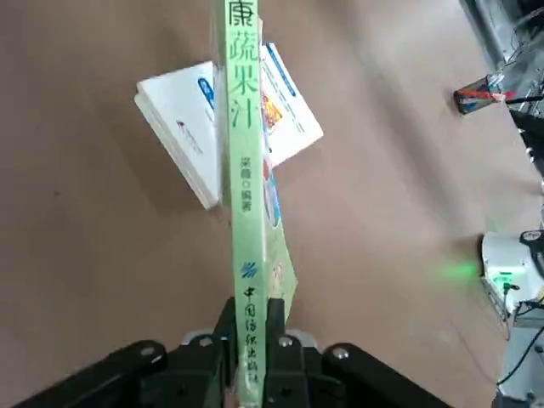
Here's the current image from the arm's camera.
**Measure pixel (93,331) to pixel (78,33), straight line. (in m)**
0.356

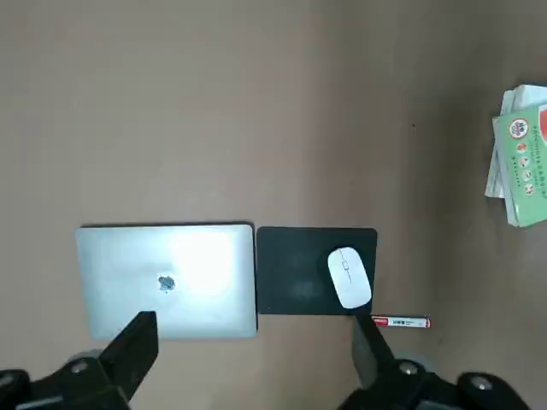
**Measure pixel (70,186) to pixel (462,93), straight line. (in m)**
0.667

